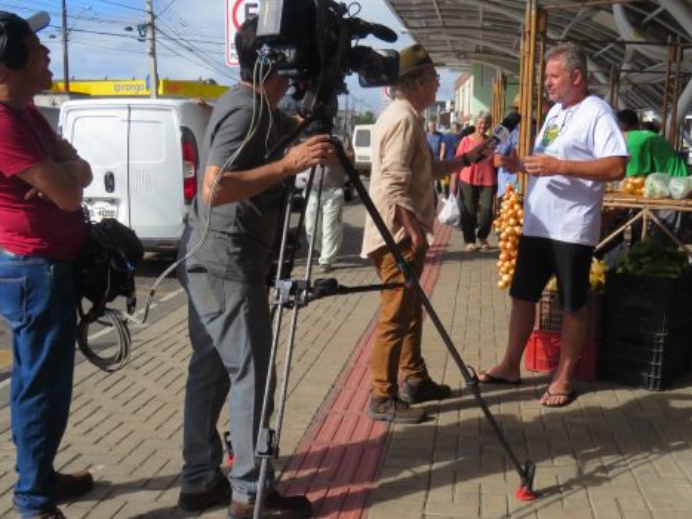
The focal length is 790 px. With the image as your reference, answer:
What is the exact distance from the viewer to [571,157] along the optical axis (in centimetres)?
437

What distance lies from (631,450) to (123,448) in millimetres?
2601

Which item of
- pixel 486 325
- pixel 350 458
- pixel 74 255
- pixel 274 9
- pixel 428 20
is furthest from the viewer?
pixel 428 20

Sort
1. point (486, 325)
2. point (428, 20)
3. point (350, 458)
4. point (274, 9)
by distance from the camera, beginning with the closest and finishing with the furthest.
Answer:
1. point (274, 9)
2. point (350, 458)
3. point (486, 325)
4. point (428, 20)

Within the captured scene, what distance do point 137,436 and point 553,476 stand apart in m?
2.17

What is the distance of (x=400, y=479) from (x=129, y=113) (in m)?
6.64

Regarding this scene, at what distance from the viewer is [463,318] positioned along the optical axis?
271 inches

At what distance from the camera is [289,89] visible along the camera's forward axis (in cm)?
311

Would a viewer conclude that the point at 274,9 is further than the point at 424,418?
No

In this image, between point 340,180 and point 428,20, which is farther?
point 428,20

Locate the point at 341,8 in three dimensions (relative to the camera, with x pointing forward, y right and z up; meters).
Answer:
(2.91, -0.02, 0.92)

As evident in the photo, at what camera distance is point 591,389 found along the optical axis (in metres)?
4.88

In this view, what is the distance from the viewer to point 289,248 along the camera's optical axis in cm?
318

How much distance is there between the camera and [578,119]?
4.35 meters

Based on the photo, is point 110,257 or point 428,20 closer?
point 110,257

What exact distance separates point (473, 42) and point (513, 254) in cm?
1692

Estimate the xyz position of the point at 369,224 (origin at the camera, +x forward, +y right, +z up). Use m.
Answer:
(4.46, 0.13, 0.20)

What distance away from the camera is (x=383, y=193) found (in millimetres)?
4179

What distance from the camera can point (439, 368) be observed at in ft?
17.8

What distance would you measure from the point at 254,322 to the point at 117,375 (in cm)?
258

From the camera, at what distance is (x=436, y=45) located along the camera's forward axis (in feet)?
75.0

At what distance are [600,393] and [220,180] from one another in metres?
3.00

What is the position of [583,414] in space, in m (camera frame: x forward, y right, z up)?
(4.46, 1.35, -0.88)
